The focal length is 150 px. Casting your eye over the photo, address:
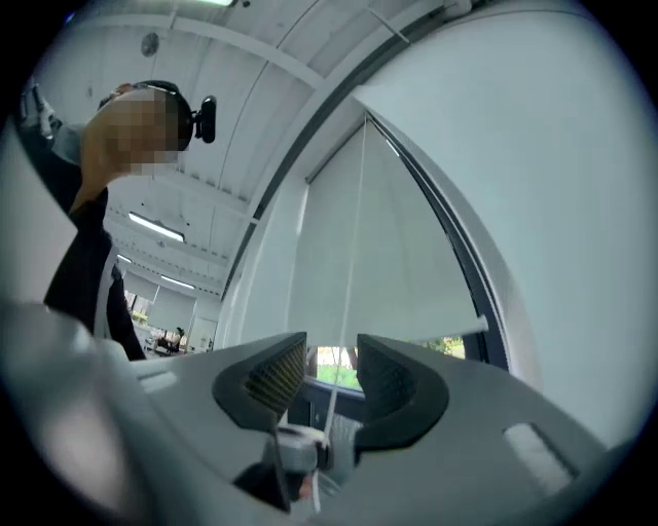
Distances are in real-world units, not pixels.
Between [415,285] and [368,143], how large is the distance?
801 millimetres

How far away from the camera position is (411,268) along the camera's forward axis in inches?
13.89

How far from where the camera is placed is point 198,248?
2600 millimetres

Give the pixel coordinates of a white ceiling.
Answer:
(258, 42)

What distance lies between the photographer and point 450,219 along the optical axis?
31.4 cm

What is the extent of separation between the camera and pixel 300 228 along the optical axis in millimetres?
1009

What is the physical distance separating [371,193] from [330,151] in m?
0.777

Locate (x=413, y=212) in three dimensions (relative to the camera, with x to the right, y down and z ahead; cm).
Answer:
(22.2, -13.4, 39.6)

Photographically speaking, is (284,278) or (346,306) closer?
(346,306)

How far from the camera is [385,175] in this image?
0.540 meters

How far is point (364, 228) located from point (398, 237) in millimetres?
152

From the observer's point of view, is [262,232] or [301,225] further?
[262,232]

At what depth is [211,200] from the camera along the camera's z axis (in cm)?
153.6

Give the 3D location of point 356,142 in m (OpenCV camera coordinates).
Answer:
(0.142, -0.761, 0.855)

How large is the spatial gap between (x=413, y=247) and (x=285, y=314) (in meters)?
0.632

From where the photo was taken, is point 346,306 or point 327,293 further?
point 327,293

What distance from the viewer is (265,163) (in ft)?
4.589

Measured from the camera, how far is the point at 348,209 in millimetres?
661
